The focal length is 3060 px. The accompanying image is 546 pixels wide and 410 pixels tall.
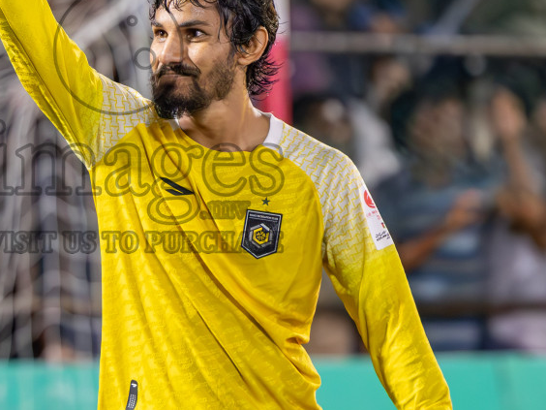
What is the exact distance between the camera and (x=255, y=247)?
251 inches

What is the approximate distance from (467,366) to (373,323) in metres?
5.28

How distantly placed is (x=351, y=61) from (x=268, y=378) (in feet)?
30.8

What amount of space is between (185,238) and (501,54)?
932cm

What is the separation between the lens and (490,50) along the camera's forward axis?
1519 centimetres

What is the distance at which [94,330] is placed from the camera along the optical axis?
12.9 meters

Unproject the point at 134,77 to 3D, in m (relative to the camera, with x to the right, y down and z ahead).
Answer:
(-0.51, -0.47, 11.15)

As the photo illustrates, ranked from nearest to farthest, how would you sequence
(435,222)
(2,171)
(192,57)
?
1. (192,57)
2. (2,171)
3. (435,222)

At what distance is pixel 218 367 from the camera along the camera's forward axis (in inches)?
248

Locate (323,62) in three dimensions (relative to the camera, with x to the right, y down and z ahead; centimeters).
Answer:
(26, -72, 1552)

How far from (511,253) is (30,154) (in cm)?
331

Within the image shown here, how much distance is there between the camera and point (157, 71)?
20.6 feet

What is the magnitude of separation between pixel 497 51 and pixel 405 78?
614 mm

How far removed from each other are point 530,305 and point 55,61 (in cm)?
877

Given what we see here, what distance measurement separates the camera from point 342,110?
1513 cm

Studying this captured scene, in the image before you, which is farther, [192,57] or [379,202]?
[379,202]

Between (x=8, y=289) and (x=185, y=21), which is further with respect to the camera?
(x=8, y=289)

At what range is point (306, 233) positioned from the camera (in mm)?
6507

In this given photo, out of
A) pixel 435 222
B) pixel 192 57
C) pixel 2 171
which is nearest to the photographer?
pixel 192 57

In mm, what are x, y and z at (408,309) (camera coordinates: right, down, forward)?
(286, 221, 6515)

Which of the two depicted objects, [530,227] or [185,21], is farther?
[530,227]

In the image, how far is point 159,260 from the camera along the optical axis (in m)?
6.42

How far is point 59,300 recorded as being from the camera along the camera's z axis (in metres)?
13.0
